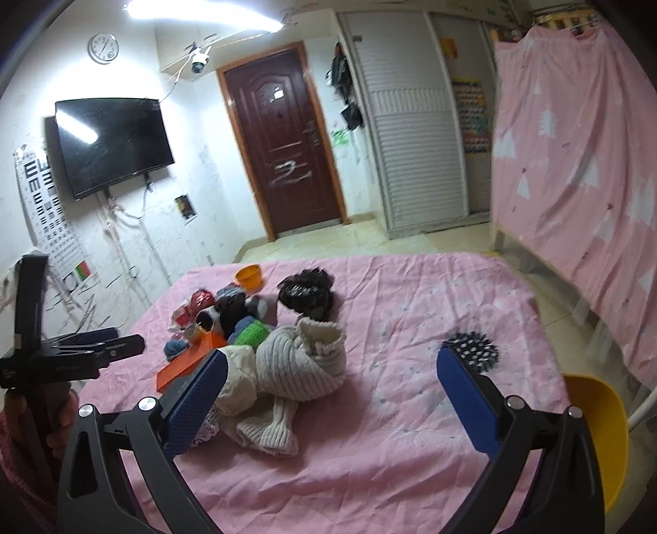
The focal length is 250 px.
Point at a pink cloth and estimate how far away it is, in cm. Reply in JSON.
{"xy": [386, 459], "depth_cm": 11.9}
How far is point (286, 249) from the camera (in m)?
2.44
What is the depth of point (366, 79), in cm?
139.5
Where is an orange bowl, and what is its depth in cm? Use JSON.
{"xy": [249, 277], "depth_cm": 34.7}
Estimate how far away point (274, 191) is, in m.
2.47
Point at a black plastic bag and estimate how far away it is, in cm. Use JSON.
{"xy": [306, 293], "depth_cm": 25.6}
